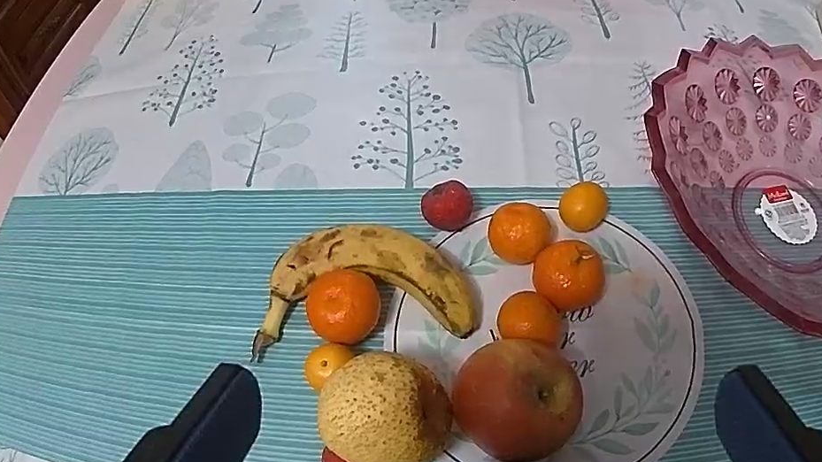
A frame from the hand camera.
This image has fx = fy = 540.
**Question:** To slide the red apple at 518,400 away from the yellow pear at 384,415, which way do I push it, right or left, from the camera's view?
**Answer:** right

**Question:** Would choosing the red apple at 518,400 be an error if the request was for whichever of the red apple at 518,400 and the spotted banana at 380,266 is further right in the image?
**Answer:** no

